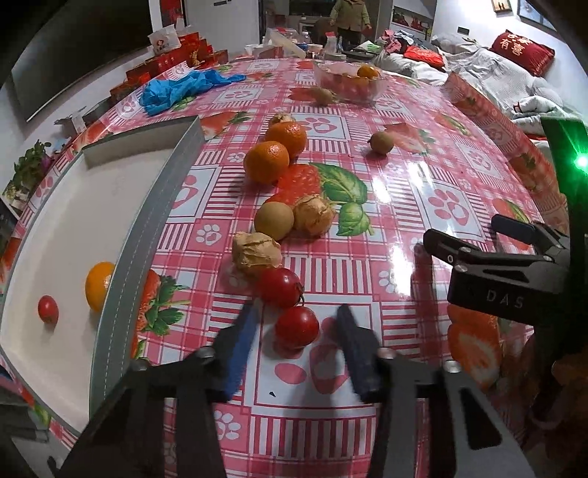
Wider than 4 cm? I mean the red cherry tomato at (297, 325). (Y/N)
N
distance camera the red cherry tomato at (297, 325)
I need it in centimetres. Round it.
11 cm
